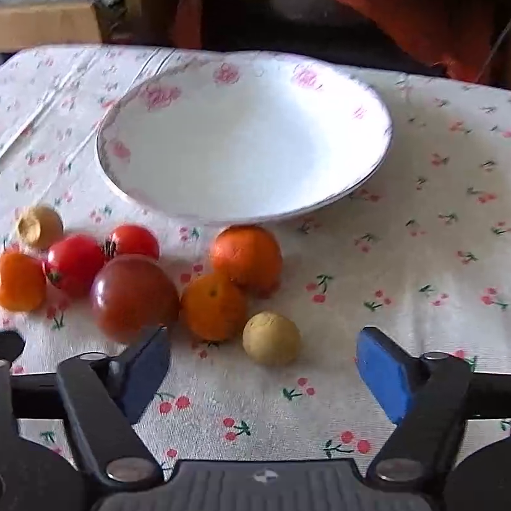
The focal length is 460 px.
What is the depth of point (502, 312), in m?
0.207
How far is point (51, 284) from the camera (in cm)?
22.9
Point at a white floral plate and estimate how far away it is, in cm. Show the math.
Pixel: (236, 138)
Edge pixels: (97, 148), (391, 127)
Size in the image = sqrt((391 - 97)**2 + (148 - 127)**2) = 295 px
Actual size ~ 17.7 cm
Depth = focal length * actual size / size in the image = 460 * 17.7 / 295 = 27.6 cm
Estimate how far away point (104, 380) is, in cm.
8.8
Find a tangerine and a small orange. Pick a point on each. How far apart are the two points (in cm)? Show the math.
Tangerine: at (247, 255), depth ~ 21.1 cm
Small orange: at (212, 305), depth ~ 19.9 cm
Offset across the image ~ 2.6 cm
Depth offset = 21.1 - 19.9 = 1.2 cm
Distance = sqrt(offset across the image**2 + depth offset**2) = sqrt(2.6**2 + 1.2**2) = 2.9 cm
